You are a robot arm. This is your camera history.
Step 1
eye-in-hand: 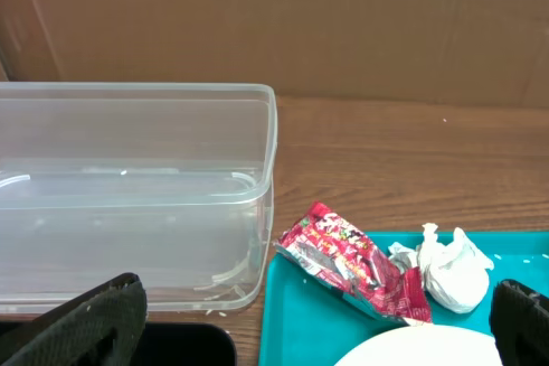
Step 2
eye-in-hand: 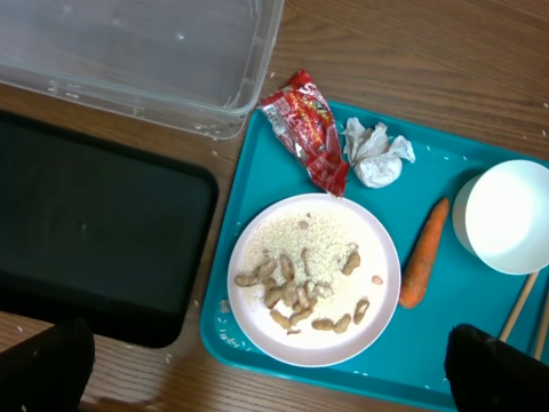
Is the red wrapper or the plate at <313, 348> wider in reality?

plate

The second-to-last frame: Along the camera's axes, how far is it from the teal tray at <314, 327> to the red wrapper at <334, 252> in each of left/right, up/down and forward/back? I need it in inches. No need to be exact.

right: 1, up: 2, forward: 1

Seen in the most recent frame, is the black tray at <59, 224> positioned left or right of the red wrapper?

left

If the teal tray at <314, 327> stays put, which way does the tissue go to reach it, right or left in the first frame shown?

left

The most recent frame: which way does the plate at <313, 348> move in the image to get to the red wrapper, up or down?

up

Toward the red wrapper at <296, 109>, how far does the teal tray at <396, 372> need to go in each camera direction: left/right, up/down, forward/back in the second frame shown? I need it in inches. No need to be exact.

left: 5, up: 11, back: 2

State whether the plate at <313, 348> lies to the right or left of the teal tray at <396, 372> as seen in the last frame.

left

